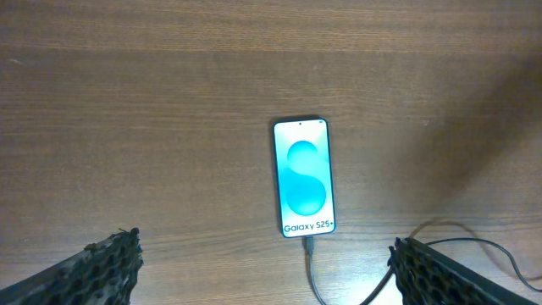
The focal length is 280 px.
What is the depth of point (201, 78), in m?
0.37
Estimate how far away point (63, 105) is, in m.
0.34
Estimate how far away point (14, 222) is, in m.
0.34
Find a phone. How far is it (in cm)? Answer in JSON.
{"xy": [301, 135], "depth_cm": 37.3}
